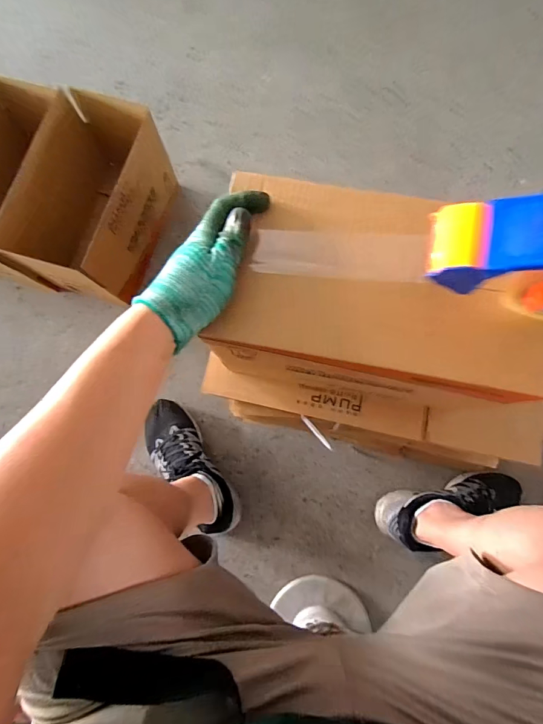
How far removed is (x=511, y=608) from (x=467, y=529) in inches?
7.23

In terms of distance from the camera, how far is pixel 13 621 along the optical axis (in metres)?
0.232

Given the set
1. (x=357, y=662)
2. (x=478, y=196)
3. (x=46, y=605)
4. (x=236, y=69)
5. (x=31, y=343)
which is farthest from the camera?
(x=236, y=69)

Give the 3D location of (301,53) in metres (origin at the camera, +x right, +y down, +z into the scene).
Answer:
(0.081, -0.830, 0.966)

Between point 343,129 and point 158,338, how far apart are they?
86.3cm

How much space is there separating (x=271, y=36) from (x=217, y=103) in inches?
9.89

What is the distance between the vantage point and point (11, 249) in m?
0.691

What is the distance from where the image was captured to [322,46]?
0.967 m

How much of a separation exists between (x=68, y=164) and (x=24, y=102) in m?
0.122

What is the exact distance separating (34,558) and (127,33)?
1282mm

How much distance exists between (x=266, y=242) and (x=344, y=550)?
0.670 meters

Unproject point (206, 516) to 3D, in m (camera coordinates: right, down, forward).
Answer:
(-0.112, 0.268, 0.670)

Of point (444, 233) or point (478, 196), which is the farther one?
point (478, 196)

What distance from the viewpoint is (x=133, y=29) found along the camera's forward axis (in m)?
0.989

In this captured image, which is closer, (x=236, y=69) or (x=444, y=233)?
(x=444, y=233)

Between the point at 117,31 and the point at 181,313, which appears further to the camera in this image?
the point at 117,31

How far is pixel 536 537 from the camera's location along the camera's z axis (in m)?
0.461

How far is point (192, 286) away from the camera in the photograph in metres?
0.311

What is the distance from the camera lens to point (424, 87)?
0.926 metres

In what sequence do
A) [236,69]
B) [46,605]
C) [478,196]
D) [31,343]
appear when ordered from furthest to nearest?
[236,69]
[478,196]
[31,343]
[46,605]

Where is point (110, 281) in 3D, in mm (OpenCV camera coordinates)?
(-305, -156, 717)

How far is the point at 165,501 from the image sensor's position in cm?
49.0

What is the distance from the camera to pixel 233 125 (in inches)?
36.75
